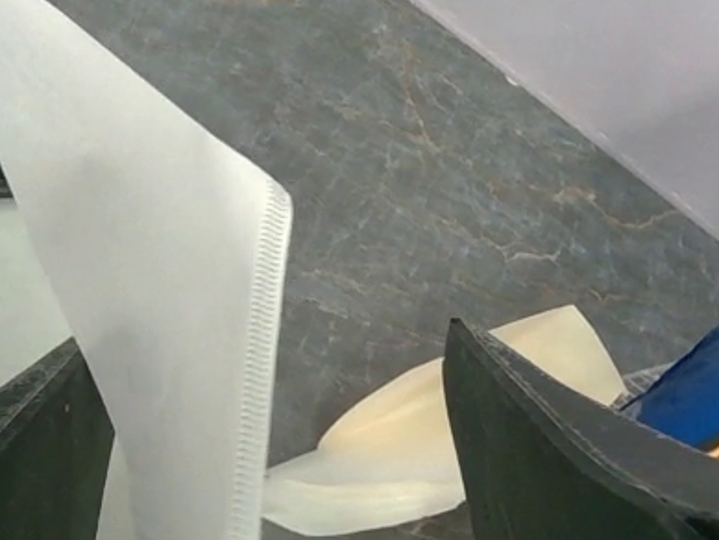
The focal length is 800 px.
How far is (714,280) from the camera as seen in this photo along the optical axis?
2.082 feet

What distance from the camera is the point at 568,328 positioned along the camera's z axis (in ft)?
1.417

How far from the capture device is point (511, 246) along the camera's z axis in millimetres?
589

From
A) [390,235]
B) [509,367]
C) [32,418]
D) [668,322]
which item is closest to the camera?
[32,418]

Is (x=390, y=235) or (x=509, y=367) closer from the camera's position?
(x=509, y=367)

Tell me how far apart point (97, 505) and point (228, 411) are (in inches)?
1.04

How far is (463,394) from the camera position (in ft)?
0.453

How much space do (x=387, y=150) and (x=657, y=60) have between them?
0.196 metres

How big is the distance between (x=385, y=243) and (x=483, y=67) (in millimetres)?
179

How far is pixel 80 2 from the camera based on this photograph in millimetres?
546

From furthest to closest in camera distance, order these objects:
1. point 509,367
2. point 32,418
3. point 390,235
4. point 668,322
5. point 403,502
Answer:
point 668,322 → point 390,235 → point 403,502 → point 509,367 → point 32,418

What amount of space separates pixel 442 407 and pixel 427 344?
3.98 inches

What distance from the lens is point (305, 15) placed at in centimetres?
60.0

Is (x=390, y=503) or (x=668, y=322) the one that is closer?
(x=390, y=503)

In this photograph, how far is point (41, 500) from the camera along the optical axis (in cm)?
10.1

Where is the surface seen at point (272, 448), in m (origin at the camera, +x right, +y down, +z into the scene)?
(-0.054, 0.109, 0.491)

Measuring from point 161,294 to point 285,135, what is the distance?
43.8cm

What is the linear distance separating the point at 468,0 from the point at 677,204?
22.9 centimetres

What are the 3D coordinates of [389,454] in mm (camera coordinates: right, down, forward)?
(15, 99, 436)

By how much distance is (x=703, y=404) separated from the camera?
1.078ft

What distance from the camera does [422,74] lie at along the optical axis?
61.4cm

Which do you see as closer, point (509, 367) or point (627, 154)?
point (509, 367)

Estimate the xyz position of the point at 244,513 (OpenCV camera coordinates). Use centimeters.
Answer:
(-1.9, 4.0, 13.2)
